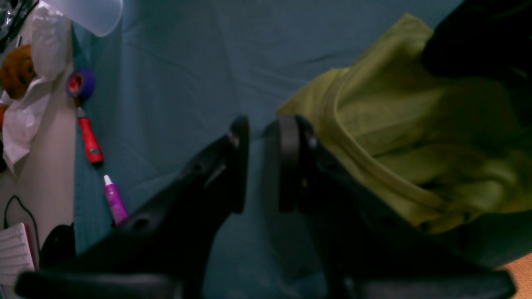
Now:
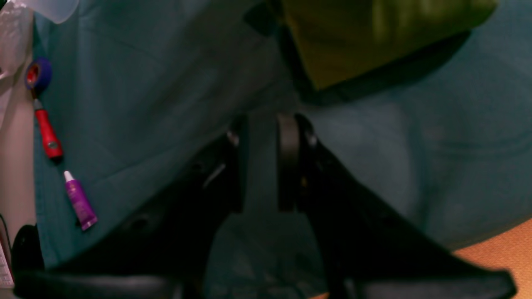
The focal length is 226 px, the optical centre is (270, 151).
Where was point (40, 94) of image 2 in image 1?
[83, 102]
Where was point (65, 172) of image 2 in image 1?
[105, 176]
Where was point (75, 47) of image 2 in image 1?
[117, 60]
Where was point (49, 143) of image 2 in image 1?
[91, 149]
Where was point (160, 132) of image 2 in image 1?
[194, 142]
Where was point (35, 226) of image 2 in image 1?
[70, 226]
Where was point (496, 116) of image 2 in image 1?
out of view
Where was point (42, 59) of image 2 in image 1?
[85, 70]
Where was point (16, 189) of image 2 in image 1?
[57, 190]
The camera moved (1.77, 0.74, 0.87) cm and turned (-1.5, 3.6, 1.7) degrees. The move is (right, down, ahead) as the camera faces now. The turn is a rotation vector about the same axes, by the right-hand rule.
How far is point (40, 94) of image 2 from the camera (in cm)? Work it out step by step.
In image 1: (83, 102)
Lens distortion: too large to triangulate
Estimated depth ≈ 36.0 cm
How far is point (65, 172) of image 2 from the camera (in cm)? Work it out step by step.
In image 1: (105, 176)
Lens distortion: small
Corrected for the turn = (105, 176) rotated by (1.5, -3.6, -1.7) degrees = (83, 176)
Disparity in x = 83 - 65 = 18 px
Pixels from centre = 83 - 270 = -187 px
Depth = (focal length * move right - pixels from centre * move ahead) / disparity = (226 * 1.77 - (-187) * 0.87) / 18 = (400.02 - (-162.69)) / 18 = 562.71 / 18 = 31.3 cm
